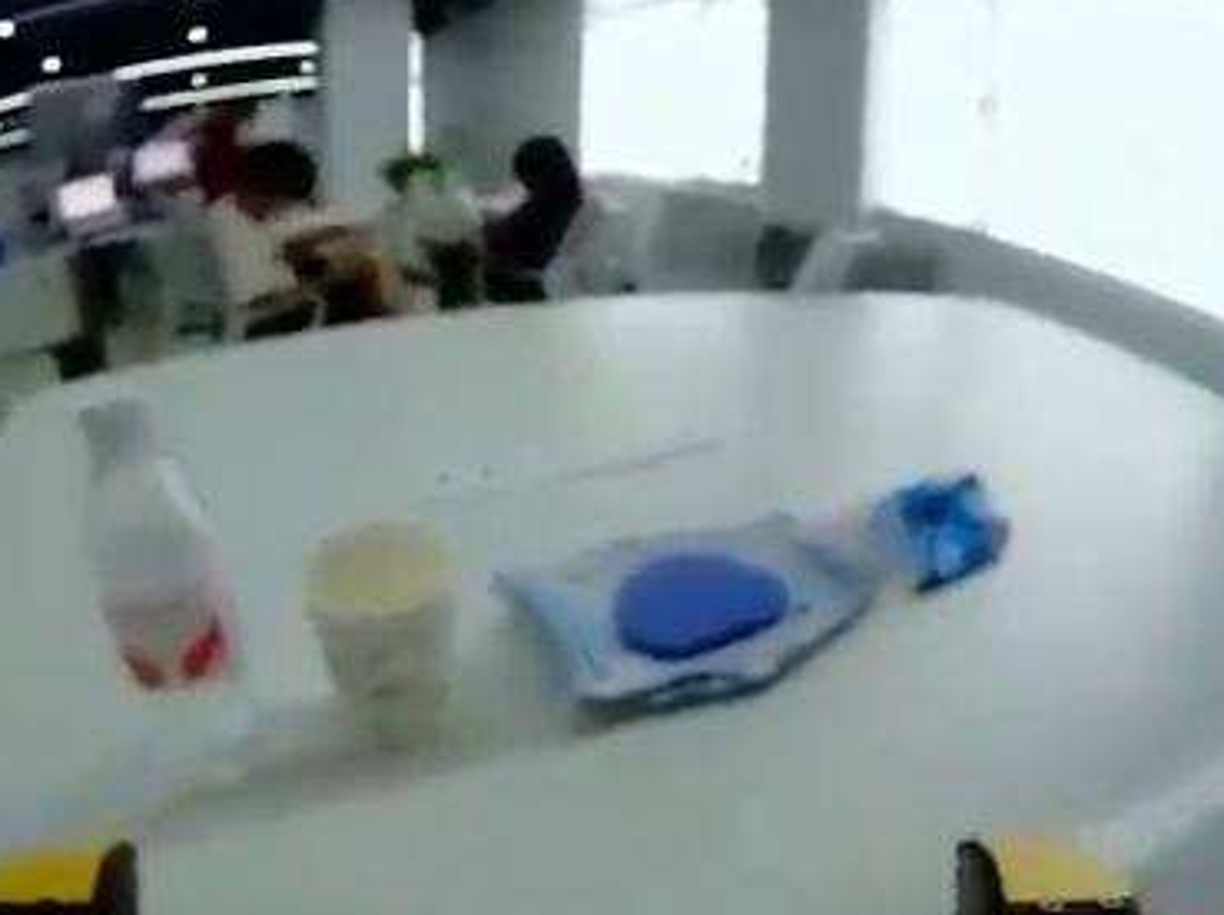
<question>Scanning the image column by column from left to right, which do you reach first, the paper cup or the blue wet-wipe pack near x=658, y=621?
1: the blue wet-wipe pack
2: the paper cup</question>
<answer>2</answer>
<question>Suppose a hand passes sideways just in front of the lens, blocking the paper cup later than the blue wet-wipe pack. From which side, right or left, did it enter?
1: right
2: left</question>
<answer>1</answer>
